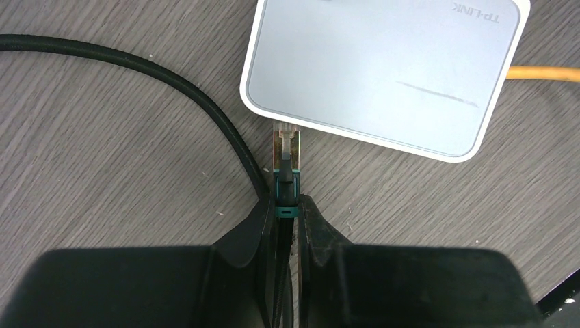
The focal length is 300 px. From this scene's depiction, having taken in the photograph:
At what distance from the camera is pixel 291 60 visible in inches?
4.55

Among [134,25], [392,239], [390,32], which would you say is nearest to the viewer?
[390,32]

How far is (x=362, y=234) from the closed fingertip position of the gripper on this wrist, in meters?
0.049

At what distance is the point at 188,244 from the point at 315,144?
3.57 inches

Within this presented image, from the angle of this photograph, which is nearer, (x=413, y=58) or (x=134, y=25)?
(x=413, y=58)

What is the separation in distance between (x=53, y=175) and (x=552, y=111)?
0.260 meters

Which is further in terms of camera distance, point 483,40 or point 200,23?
point 200,23

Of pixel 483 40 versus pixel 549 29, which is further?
pixel 549 29

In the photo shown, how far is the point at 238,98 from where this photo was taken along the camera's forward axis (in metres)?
0.146

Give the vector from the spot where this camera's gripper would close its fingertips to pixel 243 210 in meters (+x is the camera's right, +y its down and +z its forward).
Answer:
(-0.022, 0.006, 0.008)

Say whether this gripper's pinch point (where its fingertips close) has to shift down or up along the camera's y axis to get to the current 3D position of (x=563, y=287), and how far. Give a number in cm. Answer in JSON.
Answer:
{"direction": "down", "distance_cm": 5.4}

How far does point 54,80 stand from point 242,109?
3.62 inches

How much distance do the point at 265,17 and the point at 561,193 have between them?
180mm

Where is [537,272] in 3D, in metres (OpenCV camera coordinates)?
(0.144, 0.063, 0.170)

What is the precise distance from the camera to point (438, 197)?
0.159 meters

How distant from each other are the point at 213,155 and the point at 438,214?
125mm

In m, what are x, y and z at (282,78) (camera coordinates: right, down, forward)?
(-0.003, -0.034, 0.118)

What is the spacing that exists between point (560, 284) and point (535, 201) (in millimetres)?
57

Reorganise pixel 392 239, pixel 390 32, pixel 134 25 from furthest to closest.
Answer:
1. pixel 392 239
2. pixel 134 25
3. pixel 390 32

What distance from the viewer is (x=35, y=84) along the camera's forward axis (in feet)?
0.466

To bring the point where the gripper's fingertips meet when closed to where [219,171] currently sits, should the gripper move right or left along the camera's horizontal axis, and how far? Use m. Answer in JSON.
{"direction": "left", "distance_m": 0.033}

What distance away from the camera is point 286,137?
12.7 centimetres

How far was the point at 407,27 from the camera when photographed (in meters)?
0.112

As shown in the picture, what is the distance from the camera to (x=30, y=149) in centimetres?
14.8

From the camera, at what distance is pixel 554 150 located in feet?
0.508

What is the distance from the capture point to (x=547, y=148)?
0.154 meters

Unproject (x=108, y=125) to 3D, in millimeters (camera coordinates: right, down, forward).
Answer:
(-91, -20, 147)
